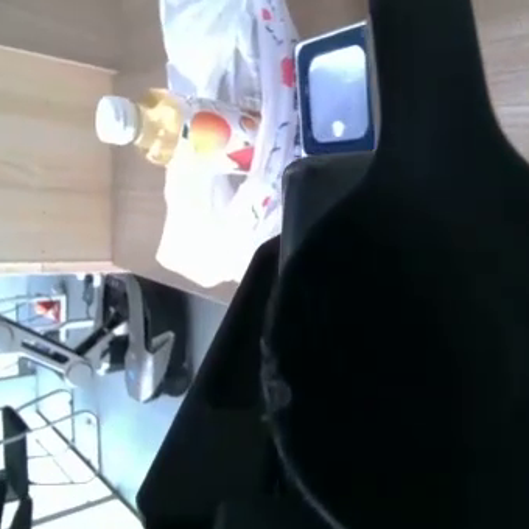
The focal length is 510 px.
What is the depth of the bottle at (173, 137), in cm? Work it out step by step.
Physical span ≈ 5.9 cm
Endpoints: (168, 162), (182, 97)
Span in pixels = √((182 - 168)² + (162 - 97)²) = 66 px
Depth = focal length · physical span / span in pixels = 510 · 5.9 / 66 = 45.6 cm
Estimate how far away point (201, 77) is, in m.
0.529
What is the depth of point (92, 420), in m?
2.873
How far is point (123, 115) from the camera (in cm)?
42.7
